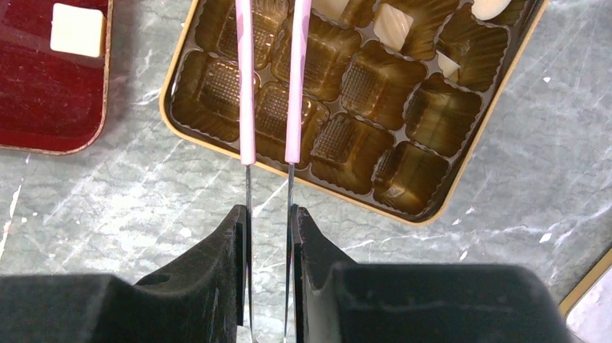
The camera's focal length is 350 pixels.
Is the robot's gripper left of the red tray at column 24, row 91 in this frame? Yes or no?
Answer:
No.
With respect to the camera, is the tweezers at column 248, row 155 moved farther or closer when it's brought to the red tray at column 24, row 91?
Answer:
farther
which direction does the red tray at column 24, row 91 need to be dragged to reach the tweezers at column 248, row 155, right or left?
Answer:
right
In the image, should the tweezers at column 248, row 155 move up or down to reach the red tray at column 24, row 91?
Answer:
up
